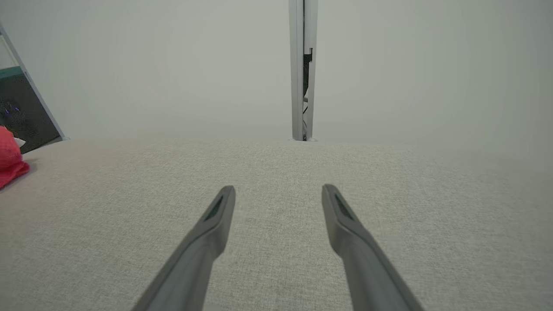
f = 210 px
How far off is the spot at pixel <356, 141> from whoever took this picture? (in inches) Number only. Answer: 27.0
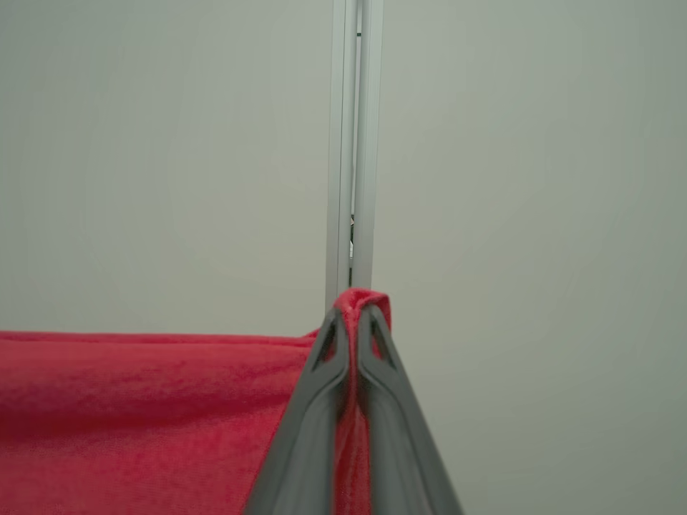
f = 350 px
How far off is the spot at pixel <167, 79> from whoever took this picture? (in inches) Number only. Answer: 23.9
